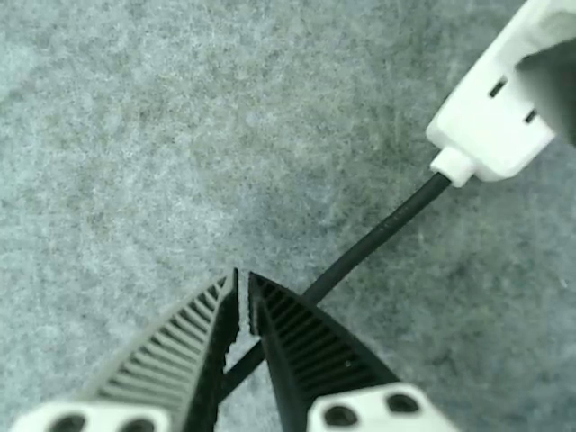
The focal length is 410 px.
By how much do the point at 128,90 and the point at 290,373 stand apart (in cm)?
9.2

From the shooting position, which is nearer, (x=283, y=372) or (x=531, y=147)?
(x=283, y=372)

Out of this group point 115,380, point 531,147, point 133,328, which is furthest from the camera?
point 133,328

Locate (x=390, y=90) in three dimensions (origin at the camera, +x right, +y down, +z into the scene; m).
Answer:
(0.031, -0.034, 0.115)

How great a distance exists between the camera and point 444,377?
0.118 m

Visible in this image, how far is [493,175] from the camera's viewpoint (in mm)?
107

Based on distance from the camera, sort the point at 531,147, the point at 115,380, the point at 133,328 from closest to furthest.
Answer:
the point at 115,380 < the point at 531,147 < the point at 133,328

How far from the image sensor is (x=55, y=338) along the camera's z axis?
0.421ft

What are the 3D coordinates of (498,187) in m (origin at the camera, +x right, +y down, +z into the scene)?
(0.062, -0.007, 0.116)

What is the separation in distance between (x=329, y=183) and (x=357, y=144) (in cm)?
1.3

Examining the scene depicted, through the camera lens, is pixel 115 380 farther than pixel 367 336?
No

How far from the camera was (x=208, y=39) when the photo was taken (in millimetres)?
119

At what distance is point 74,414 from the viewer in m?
0.067

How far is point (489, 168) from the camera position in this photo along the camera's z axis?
4.18 inches

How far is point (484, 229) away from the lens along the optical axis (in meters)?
0.117

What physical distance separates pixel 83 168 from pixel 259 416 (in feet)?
0.299

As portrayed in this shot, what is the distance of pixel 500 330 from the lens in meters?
0.117

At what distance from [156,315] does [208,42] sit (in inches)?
3.23

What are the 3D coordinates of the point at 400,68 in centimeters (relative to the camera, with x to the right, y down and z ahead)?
(3.4, -4.0, 11.4)

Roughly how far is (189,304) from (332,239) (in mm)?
44

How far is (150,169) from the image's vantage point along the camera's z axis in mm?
123

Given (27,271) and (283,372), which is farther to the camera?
(27,271)

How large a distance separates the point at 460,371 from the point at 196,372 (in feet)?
0.258
